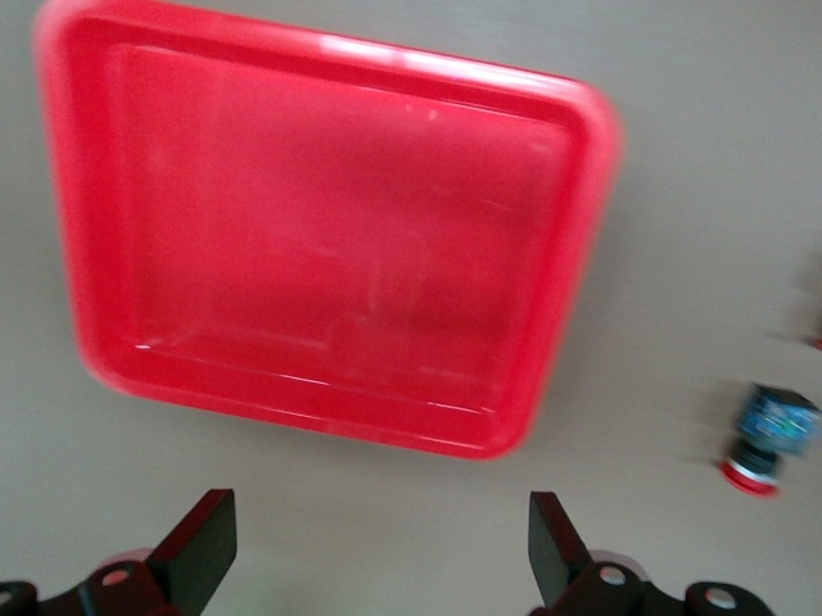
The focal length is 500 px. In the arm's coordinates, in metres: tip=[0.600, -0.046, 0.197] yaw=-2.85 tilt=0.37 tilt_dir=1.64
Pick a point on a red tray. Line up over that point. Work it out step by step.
Red tray: pixel (329, 231)
Spot straight below the gripper: (423, 275)
Gap right in the image: about -0.064 m
Gap up in the image: about 0.032 m
Image right, in the arm's axes = (cos(yaw), sin(yaw)) = (cos(-2.85), sin(-2.85)) = (-0.958, -0.287)
Image up, in the arm's axes = (-sin(yaw), cos(yaw)) = (0.287, -0.958)
Move = gap right * image right + gap up * image up = -0.064 * (-0.958, -0.287) + 0.032 * (0.287, -0.958) = (0.070, -0.012) m
New position = tip + move = (0.600, -0.046) + (0.070, -0.012) = (0.670, -0.058) m
Length of the move = sqrt(0.070^2 + (-0.012)^2) = 0.071 m
Lined up before moving (within 0.02 m)? 0.071 >= 0.02, so no
